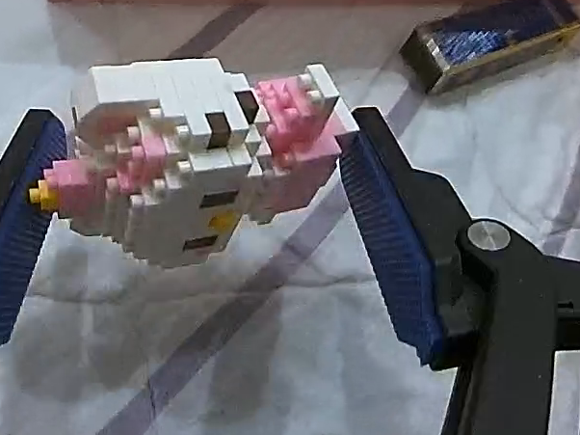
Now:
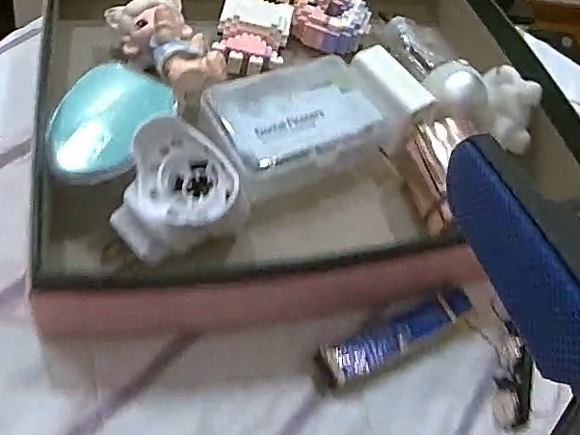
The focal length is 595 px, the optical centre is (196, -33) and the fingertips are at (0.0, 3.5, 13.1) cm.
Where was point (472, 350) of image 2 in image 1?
[579, 75]
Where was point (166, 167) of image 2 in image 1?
out of view
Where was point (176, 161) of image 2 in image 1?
out of view
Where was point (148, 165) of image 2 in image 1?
out of view
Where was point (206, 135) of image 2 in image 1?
out of view
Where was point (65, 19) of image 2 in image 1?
out of view
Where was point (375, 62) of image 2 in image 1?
out of view
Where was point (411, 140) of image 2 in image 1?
out of view
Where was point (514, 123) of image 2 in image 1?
out of view
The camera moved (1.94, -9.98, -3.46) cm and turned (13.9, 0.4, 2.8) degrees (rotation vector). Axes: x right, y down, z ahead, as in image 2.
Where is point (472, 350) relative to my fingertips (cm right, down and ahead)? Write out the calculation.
In image 1: (579, 75)
Lens distortion: too large to triangulate
Estimated depth ≈ 21.3 cm
Right of the camera ≈ 12.9 cm
Down from the camera ≈ 17.8 cm
From the fingertips = (right, down, depth) − fingertips = (12.9, 17.8, 21.3) − (0.0, 3.5, 13.1) = (12.9, 14.3, 8.2) cm
Would the fingertips close on that exact spot? no
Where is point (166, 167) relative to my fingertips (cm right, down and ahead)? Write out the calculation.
In image 1: out of view, so can't triangulate
Estimated depth ≈ 24.8 cm
Right of the camera ≈ -1.3 cm
Down from the camera ≈ 8.6 cm
From the fingertips = (right, down, depth) − fingertips = (-1.3, 8.6, 24.8) − (0.0, 3.5, 13.1) = (-1.3, 5.1, 11.7) cm
Would the fingertips close on that exact spot? no
